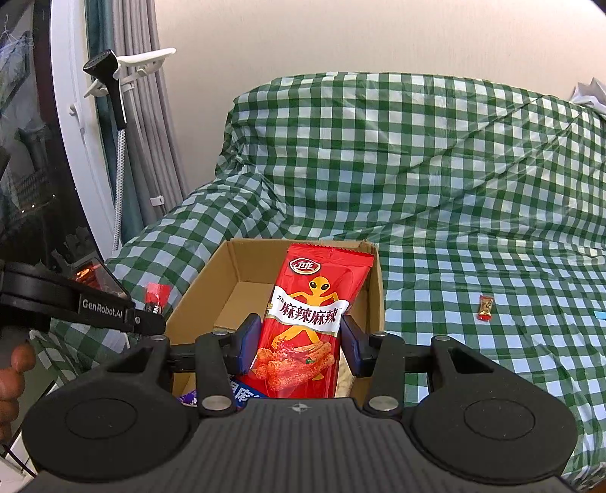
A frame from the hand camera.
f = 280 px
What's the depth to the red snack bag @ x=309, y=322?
approximately 13.8 cm
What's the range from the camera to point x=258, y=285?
approximately 56.1 cm
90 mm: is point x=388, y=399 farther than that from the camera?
no
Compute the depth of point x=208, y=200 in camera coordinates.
approximately 60.2 cm
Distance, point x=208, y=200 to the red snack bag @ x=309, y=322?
approximately 53.2 cm
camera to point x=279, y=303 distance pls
approximately 14.7 cm
